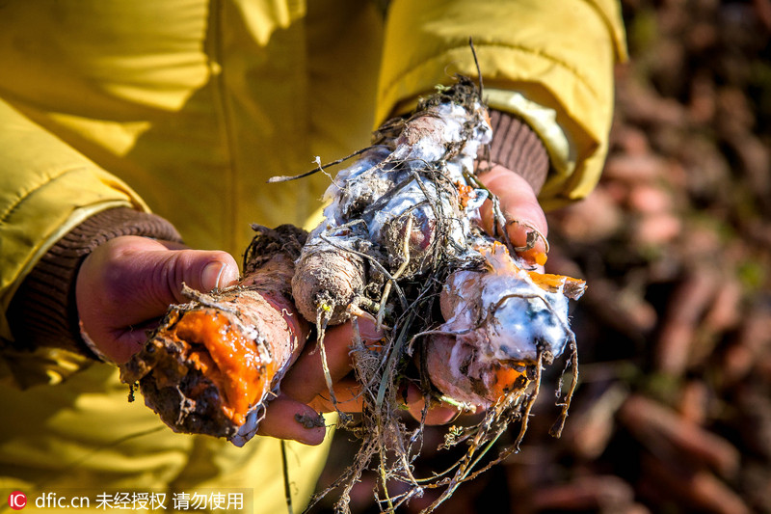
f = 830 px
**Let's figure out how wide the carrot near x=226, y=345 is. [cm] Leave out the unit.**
5.0

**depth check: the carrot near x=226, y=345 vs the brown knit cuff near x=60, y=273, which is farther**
brown knit cuff

